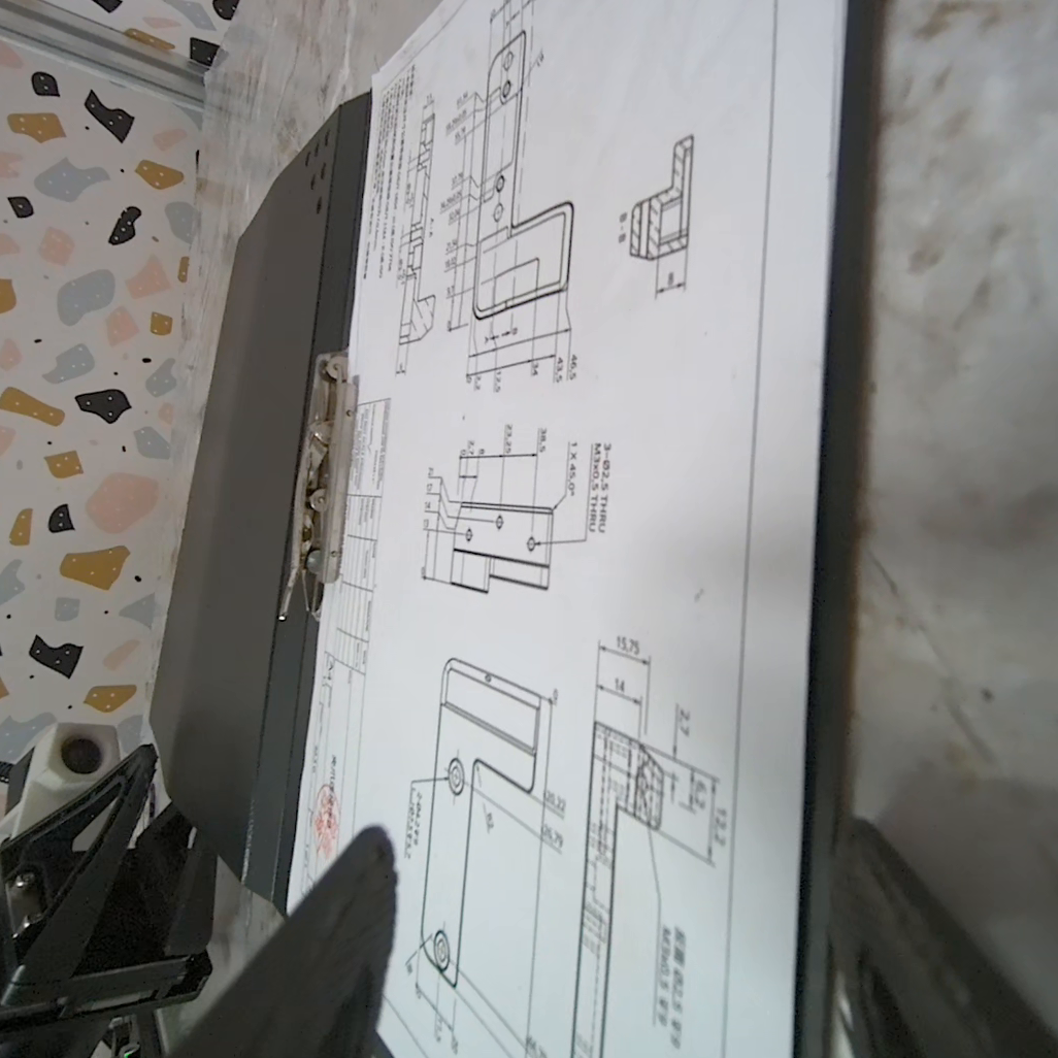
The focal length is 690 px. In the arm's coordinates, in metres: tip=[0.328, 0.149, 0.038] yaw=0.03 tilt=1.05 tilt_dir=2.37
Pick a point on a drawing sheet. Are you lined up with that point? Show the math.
Drawing sheet: at (565, 657)
Going straight down, the gripper lands at: (729, 825)
Gap right in the image ≈ -0.044 m
Gap up in the image ≈ 0.023 m
Image right, in the arm's axes = (cos(yaw), sin(yaw)) = (cos(0.03), sin(0.03)) = (1.000, 0.030)
Image up, in the arm's axes = (-sin(yaw), cos(yaw)) = (-0.030, 1.000)
Move = gap right × image right + gap up × image up = -0.044 × (1.000, 0.030) + 0.023 × (-0.030, 1.000) = (-0.045, 0.022) m
Target = tip + move = (0.328, 0.149) + (-0.045, 0.022) = (0.283, 0.171) m
Distance to move = √((-0.045)² + 0.022²) = 0.050 m
Lined up (within 0.02 m)? 0.050 ≥ 0.02, so no
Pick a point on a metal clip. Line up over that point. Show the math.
Metal clip: at (332, 399)
Going straight down, the gripper lands at: (729, 825)
Gap right in the image ≈ -0.200 m
Gap up in the image ≈ 0.112 m
Image right, in the arm's axes = (cos(yaw), sin(yaw)) = (cos(0.03), sin(0.03)) = (1.000, 0.030)
Image up, in the arm's axes = (-sin(yaw), cos(yaw)) = (-0.030, 1.000)
Move = gap right × image right + gap up × image up = -0.200 × (1.000, 0.030) + 0.112 × (-0.030, 1.000) = (-0.203, 0.106) m
Target = tip + move = (0.328, 0.149) + (-0.203, 0.106) = (0.125, 0.255) m
Distance to move = √((-0.203)² + 0.106²) = 0.229 m
Lined up before the move (within 0.02 m)? 0.229 ≥ 0.02, so no
